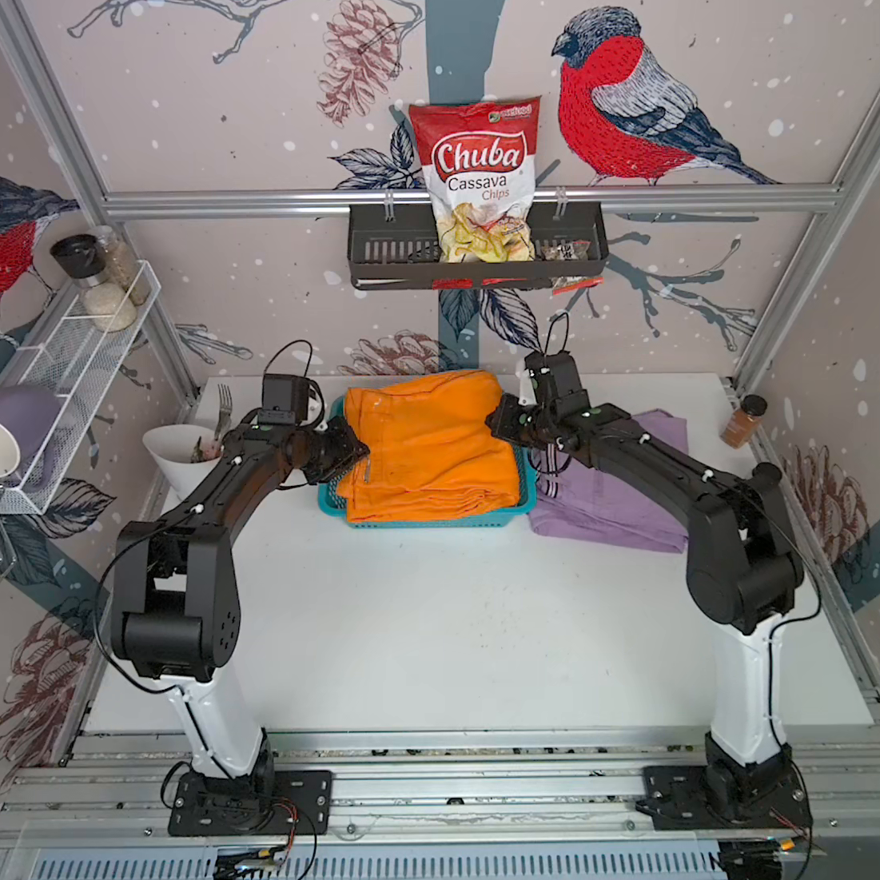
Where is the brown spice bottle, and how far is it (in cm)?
(738, 432), 109.3 cm
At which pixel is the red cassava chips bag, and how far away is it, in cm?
(477, 156), 81.5 cm
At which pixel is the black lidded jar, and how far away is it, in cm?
(81, 256), 79.4 cm
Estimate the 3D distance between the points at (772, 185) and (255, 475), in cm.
94.3
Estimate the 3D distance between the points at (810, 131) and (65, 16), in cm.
107.1
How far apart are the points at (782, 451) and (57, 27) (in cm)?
137.8
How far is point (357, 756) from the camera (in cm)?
81.4
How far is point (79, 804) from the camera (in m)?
0.76
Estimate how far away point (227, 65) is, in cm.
82.3
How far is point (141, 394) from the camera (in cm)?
112.9
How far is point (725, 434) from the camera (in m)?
1.12
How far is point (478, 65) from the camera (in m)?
0.84
